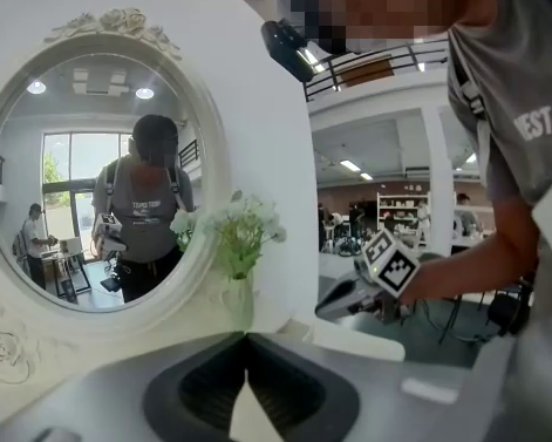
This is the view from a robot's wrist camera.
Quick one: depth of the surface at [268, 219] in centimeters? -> 33.2 cm
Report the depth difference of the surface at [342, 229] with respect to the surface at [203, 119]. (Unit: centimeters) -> 544.1 cm
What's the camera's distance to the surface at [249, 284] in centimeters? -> 36.0 cm
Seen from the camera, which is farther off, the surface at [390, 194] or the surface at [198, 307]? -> the surface at [390, 194]
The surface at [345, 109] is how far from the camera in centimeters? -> 269.5 cm
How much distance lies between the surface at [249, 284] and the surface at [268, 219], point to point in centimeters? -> 14.8 cm
